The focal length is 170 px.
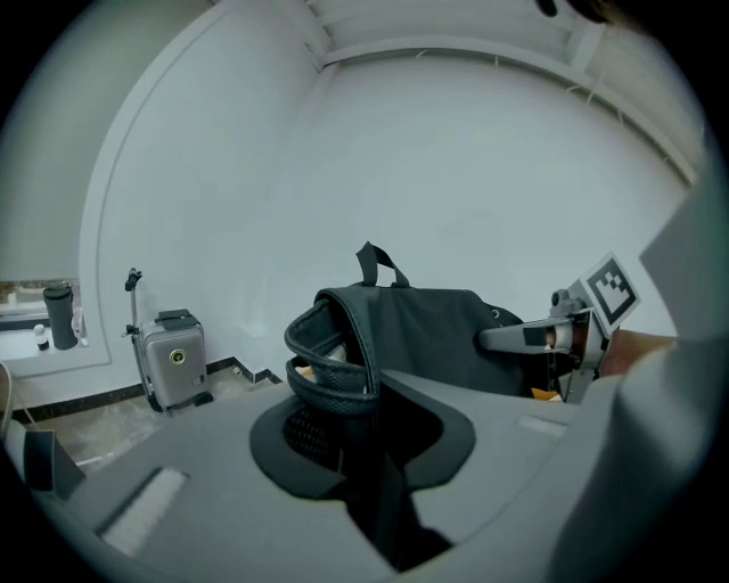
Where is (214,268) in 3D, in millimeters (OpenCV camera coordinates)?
(-970, -137, 914)

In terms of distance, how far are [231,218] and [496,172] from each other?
156.8 cm

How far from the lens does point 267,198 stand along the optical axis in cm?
109.8

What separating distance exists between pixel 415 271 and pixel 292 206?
2.982 ft

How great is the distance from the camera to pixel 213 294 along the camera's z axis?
0.947 metres

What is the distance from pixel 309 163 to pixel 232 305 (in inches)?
46.04

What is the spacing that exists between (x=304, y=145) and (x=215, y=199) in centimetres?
74.2

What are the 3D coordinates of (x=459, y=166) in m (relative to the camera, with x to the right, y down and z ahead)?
(0.497, -0.635, 0.711)

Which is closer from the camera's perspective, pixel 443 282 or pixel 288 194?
pixel 443 282

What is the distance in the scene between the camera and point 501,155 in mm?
623

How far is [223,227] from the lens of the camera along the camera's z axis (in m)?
0.890

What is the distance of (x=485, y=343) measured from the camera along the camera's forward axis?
6.71 inches

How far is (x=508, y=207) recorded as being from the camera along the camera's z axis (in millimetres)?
646

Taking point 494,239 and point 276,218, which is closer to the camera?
point 494,239

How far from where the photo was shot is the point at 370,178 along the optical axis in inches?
34.20

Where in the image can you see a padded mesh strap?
(324,383)

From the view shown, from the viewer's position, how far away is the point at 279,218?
1.095 m

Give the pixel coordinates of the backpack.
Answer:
(428, 336)

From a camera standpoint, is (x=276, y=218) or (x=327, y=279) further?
(x=276, y=218)
